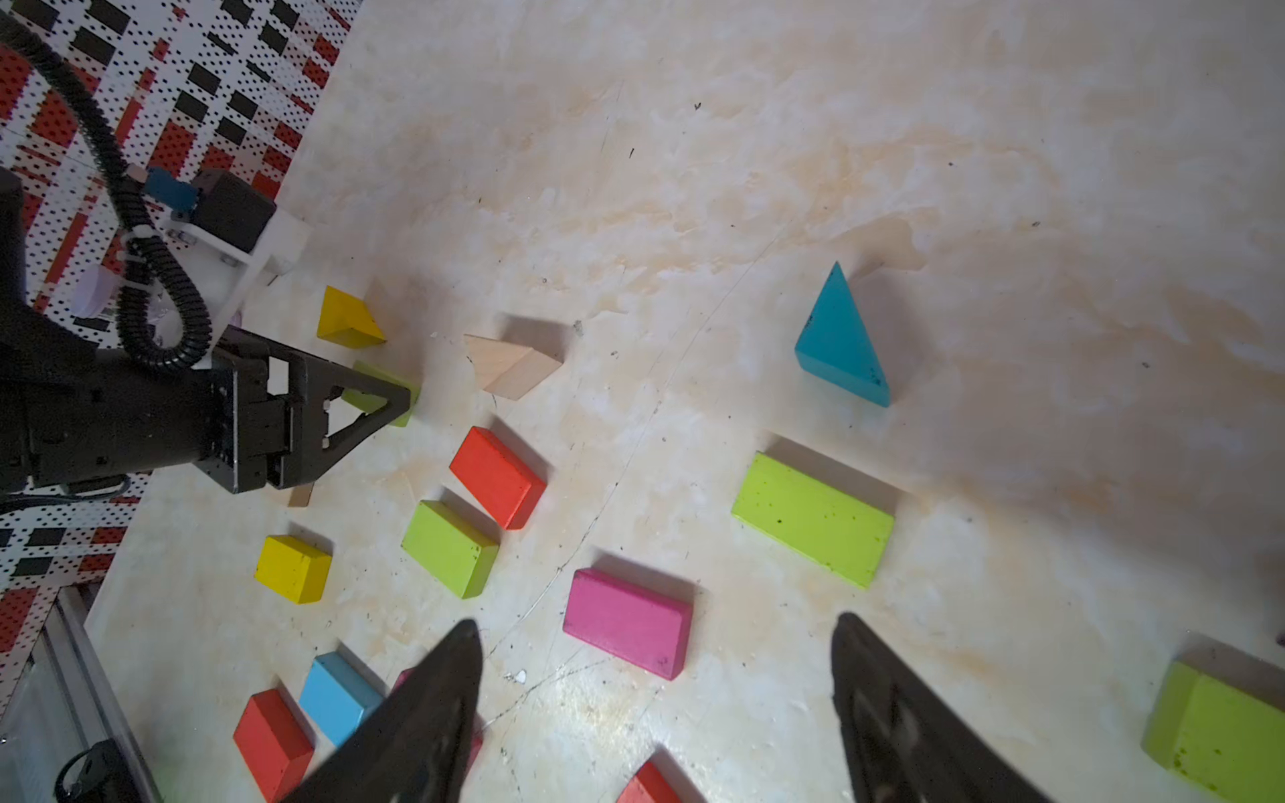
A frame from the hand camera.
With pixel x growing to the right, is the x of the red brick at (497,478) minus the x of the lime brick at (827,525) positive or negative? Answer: Negative.
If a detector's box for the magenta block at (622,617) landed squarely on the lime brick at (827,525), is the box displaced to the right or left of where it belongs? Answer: Right.
